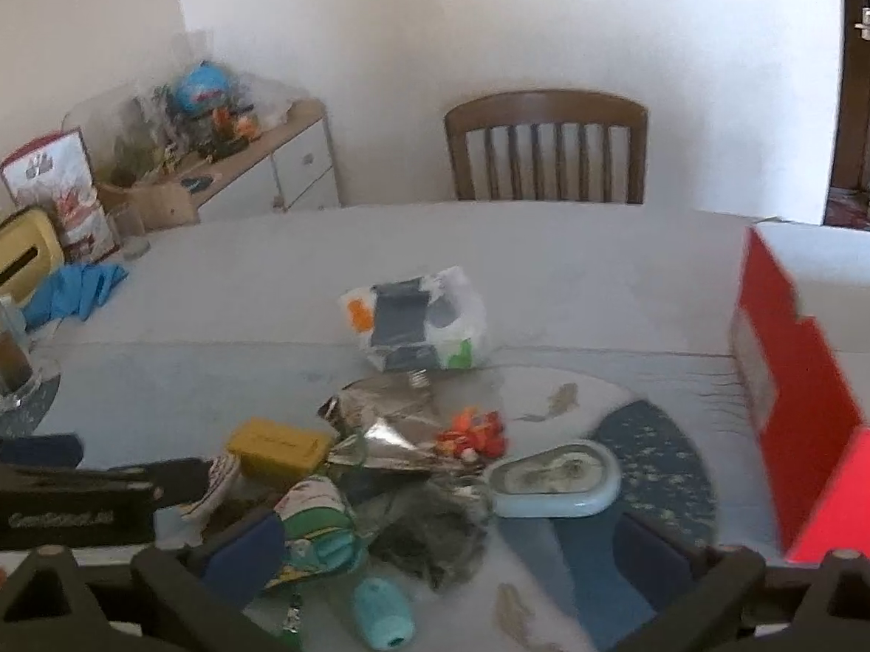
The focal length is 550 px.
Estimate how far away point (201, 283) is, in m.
0.606
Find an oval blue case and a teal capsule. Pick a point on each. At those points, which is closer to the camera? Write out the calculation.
Oval blue case: pixel (552, 478), depth ≈ 31.0 cm
Teal capsule: pixel (382, 611), depth ≈ 25.0 cm
Depths: 25.0 < 31.0
Closer: teal capsule
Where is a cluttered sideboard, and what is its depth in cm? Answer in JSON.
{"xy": [220, 150], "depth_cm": 98.5}
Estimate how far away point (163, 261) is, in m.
0.683
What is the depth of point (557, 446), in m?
0.347
